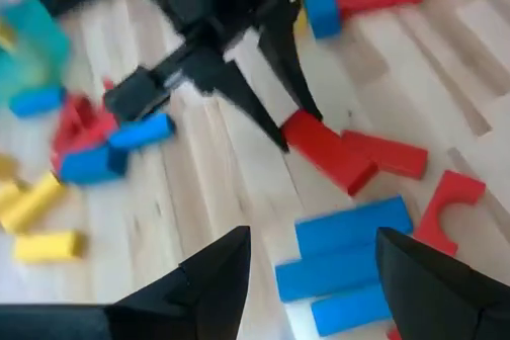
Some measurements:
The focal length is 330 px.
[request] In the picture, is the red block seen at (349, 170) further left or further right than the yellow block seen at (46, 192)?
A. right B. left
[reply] A
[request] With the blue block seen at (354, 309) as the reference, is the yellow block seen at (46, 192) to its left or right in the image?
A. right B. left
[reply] B
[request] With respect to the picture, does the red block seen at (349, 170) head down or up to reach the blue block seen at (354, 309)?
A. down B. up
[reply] A
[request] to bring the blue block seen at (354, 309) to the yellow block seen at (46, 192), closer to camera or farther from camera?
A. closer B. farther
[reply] B
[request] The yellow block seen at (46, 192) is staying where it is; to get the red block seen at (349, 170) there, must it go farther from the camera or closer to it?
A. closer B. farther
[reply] B
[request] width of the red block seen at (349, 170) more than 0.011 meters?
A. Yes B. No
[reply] A
